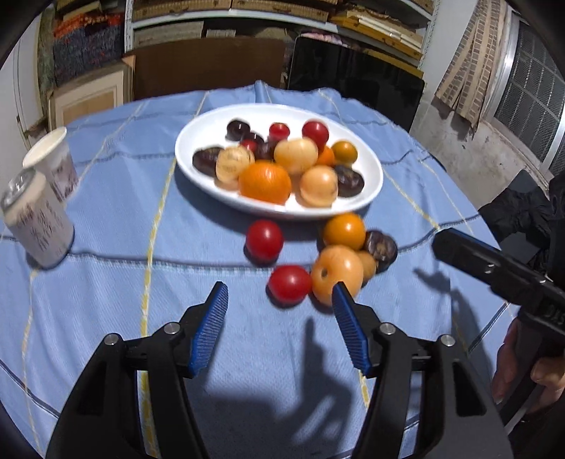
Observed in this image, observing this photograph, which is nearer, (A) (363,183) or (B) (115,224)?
(B) (115,224)

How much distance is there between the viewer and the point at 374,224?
231 millimetres

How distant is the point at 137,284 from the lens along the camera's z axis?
0.145 meters

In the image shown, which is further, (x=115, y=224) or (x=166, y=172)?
(x=166, y=172)

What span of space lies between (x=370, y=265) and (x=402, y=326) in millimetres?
67

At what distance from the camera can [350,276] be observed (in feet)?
0.467

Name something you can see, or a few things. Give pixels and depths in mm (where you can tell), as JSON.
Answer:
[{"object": "pale orange fruit", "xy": [337, 274], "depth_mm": 143}, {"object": "white oval plate", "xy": [367, 192]}, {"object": "drink can", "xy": [34, 219]}, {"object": "paper cup", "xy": [52, 162]}, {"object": "red tomato", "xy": [264, 240], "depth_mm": 163}]

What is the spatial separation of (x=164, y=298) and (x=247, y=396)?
3.69 inches

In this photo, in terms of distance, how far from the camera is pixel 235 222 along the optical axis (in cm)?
19.9

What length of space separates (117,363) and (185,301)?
0.320ft

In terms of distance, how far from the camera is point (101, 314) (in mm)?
122

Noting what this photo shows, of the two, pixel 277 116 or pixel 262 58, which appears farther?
pixel 262 58

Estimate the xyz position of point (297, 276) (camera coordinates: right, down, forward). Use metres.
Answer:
(0.012, 0.030, 0.147)

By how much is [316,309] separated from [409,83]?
1.613m

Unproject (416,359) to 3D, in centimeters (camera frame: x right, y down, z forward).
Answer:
(5.2, 4.8, 6.0)

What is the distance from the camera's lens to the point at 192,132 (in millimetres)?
243

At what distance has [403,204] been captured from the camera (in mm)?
263

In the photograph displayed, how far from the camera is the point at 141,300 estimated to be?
0.138m
